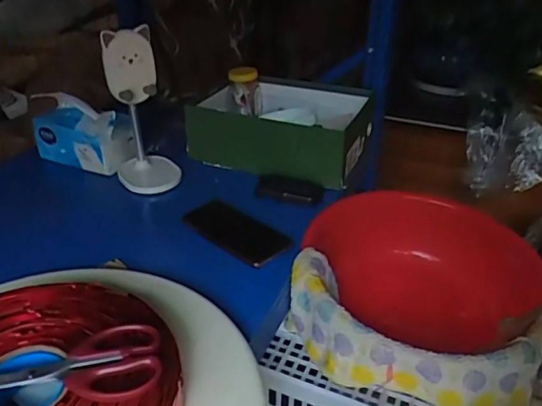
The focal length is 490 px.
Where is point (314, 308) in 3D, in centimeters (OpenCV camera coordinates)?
(5.4, 13.1, 61.4)

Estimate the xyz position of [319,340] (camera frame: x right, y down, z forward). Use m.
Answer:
(0.060, 0.172, 0.618)

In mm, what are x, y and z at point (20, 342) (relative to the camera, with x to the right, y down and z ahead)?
(-238, 132, 469)

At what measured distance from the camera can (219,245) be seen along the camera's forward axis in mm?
690

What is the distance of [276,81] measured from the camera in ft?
3.34

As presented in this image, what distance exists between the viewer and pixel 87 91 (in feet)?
3.76

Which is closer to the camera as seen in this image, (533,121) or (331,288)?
(331,288)

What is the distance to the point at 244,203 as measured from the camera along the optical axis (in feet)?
2.73

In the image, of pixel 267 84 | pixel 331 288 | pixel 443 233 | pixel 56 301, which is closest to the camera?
pixel 56 301

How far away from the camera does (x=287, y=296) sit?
645mm

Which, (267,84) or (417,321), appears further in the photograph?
(267,84)

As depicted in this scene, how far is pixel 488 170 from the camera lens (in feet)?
4.55

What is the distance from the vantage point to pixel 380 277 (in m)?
0.80

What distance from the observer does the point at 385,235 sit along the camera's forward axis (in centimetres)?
78.2

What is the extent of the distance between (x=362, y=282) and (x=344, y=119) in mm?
346

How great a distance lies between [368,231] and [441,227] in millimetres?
114

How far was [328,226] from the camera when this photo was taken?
0.77 m

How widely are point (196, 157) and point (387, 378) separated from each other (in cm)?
54.2

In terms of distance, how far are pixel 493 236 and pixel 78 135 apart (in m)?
0.72

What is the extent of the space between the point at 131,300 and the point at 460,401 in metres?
0.37

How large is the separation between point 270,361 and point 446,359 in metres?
0.24

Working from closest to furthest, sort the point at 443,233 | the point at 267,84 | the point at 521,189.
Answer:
1. the point at 443,233
2. the point at 267,84
3. the point at 521,189
